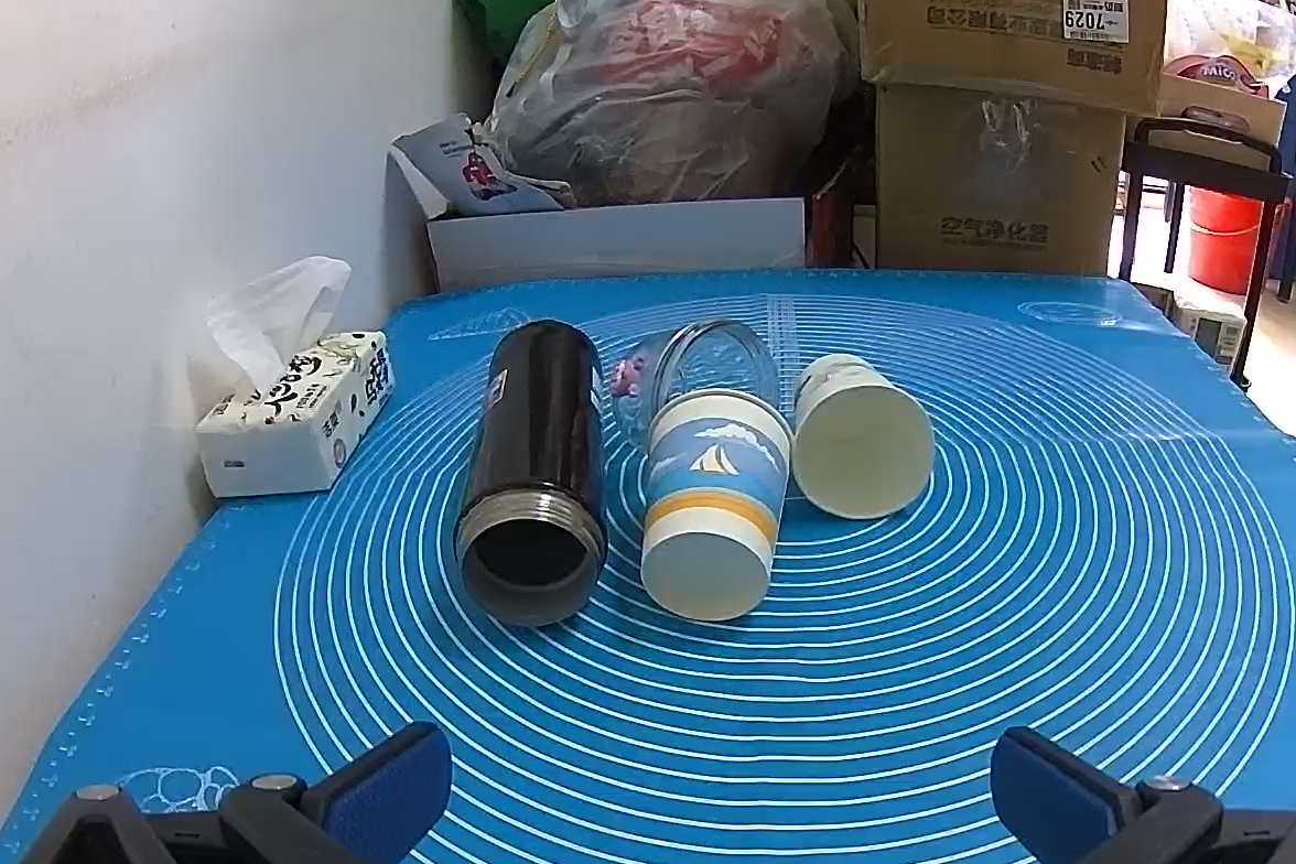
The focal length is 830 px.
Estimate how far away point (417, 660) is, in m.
0.333
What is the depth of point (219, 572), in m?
0.390
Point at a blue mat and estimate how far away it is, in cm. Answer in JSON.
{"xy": [834, 677], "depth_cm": 31.7}
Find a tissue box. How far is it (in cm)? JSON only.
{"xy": [300, 418], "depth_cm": 42.3}
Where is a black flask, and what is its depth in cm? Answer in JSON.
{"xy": [533, 467], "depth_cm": 33.9}
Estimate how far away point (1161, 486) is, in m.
0.416
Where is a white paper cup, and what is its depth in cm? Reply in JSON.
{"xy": [862, 451], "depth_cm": 38.6}
